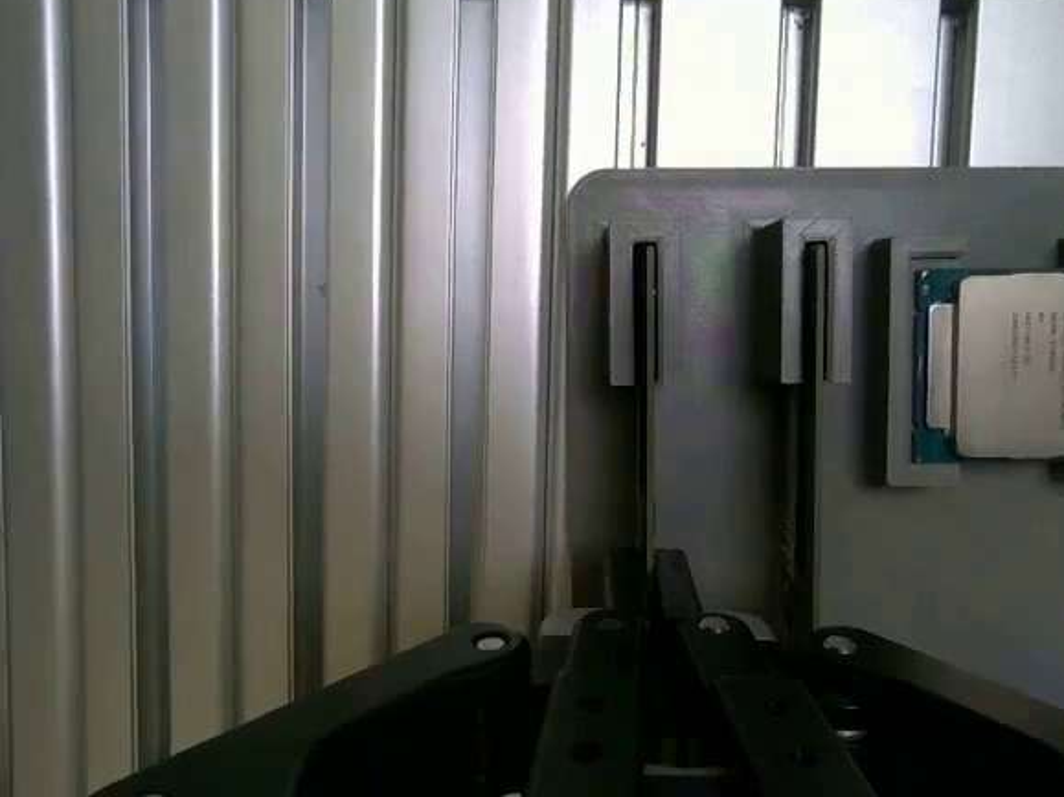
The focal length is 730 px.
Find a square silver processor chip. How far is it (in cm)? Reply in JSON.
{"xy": [1035, 333], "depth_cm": 16.1}
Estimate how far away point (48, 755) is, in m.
0.182
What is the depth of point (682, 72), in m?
0.178
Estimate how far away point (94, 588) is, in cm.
18.0
